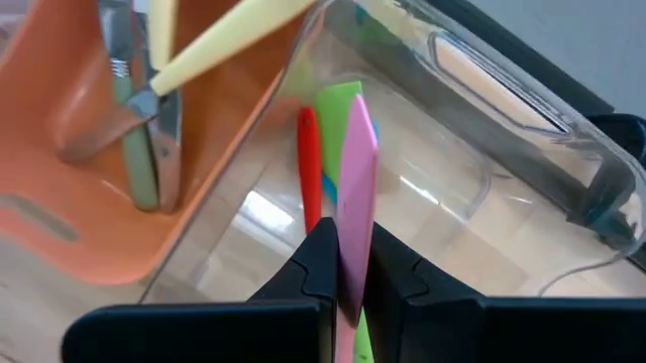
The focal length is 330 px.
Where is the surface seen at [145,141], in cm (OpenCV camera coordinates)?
(-11.6, -2.6, 21.7)

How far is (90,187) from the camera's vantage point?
0.760 feet

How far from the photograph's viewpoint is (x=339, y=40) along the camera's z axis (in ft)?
0.755

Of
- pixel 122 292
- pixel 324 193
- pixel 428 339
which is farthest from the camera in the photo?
pixel 122 292

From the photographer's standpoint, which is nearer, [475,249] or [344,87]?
[344,87]

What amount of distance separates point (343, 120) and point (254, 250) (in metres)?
0.120

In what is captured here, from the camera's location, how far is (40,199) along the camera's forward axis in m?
0.195

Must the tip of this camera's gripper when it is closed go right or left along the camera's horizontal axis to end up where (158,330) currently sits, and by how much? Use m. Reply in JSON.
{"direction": "left", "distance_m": 0.027}

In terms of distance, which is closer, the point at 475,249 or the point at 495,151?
the point at 495,151

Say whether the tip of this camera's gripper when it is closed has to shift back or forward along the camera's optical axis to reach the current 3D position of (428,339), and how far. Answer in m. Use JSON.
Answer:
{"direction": "back", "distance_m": 0.056}

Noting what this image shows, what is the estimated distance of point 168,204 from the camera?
0.240 m

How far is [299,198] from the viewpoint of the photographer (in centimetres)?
24.7

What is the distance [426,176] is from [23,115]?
27.4cm

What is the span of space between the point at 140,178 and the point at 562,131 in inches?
11.48

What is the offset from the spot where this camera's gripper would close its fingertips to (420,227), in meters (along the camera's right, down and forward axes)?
(0.064, 0.016, 0.140)

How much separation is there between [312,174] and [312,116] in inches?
1.59

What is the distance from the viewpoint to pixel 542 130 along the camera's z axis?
22.2cm

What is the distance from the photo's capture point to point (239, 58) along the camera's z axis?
23.1cm

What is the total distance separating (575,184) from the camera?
221 millimetres

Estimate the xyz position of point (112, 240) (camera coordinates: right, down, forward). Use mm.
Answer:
(-126, 36, 197)

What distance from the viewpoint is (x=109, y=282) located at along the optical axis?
0.567 ft

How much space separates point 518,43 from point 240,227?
0.785ft

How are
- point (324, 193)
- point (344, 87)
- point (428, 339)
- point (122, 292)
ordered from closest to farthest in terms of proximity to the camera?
1. point (428, 339)
2. point (344, 87)
3. point (324, 193)
4. point (122, 292)

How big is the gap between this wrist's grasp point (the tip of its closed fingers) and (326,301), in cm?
5.2

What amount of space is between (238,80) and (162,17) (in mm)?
67

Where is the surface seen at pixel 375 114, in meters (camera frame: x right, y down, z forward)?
(0.039, -0.048, 0.237)

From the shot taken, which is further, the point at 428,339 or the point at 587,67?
the point at 587,67
